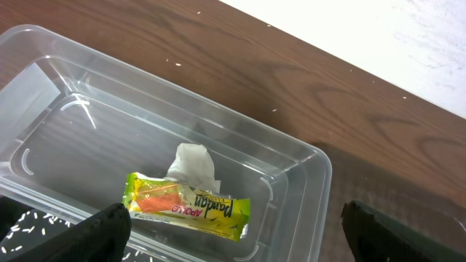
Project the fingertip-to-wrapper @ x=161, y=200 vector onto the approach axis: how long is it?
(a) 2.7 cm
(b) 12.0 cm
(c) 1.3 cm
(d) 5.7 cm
b
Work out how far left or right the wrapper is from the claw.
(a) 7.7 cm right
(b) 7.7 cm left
b
